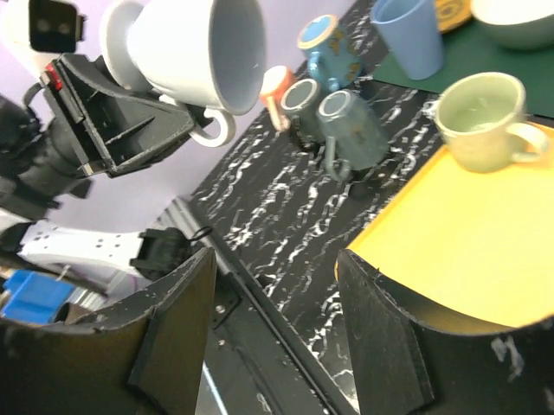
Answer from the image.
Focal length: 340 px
Quick one: depth of the mug near [196, 52]? (Use null if it's out of view.)

approximately 20.4 cm

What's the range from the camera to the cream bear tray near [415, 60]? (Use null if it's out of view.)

null

